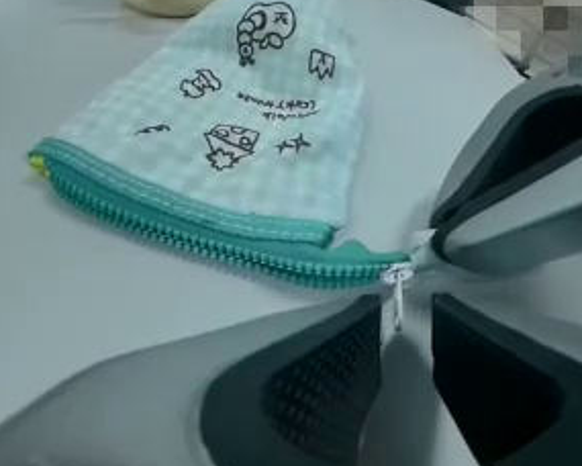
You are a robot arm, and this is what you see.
I need to know: is pixel <256, 219> nearer the camera than pixel <329, 50> is?
Answer: Yes
What's the distance from my viewpoint to pixel <556, 92>, in millimetres? A rough figure will do.
Answer: 94mm
Pixel <188, 283> — depth, in millimetres? A rough figure will do.
Answer: 126mm
